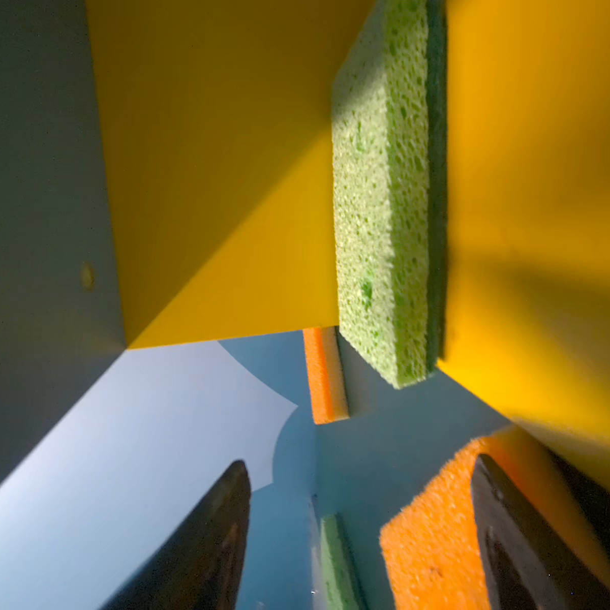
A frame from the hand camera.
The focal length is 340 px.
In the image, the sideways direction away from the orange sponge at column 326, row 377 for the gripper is right.
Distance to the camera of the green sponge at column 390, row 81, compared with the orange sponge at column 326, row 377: closer.
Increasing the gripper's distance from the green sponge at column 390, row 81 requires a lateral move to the left.
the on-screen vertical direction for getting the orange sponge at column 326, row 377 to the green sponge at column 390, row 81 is up
